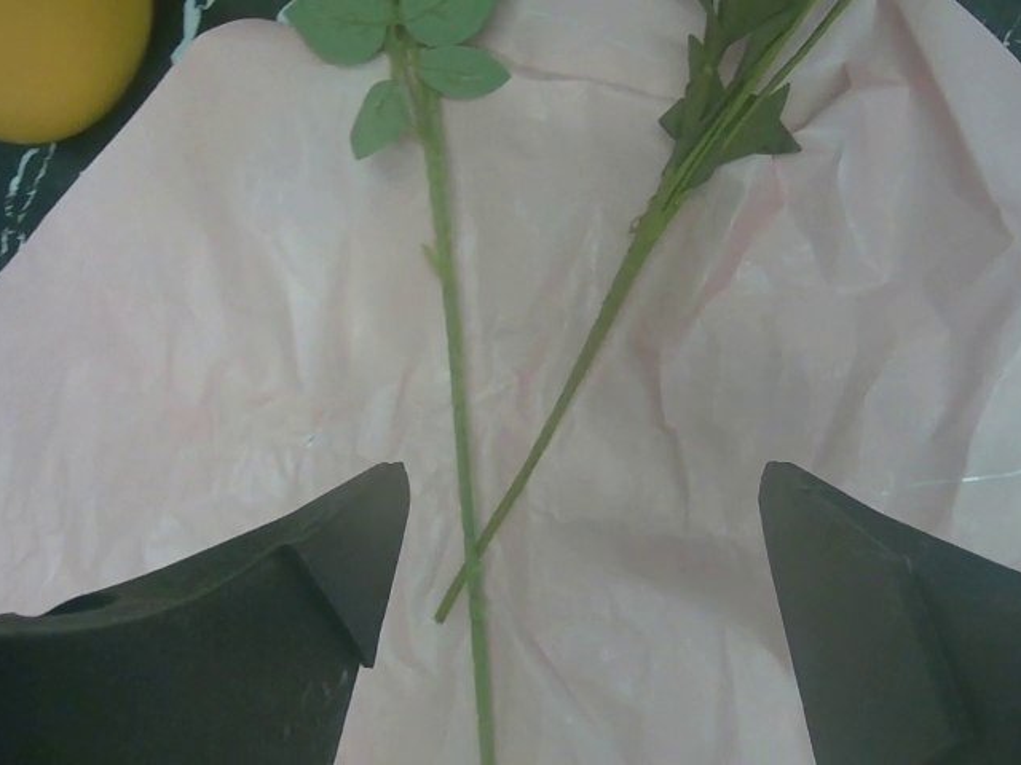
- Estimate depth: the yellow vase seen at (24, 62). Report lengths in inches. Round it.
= 10
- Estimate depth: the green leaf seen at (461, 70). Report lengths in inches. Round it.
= 10
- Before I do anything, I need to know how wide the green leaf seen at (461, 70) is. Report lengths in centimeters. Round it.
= 2
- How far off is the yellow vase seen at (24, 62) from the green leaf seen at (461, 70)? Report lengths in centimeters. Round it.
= 17
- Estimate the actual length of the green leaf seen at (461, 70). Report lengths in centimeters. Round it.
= 3
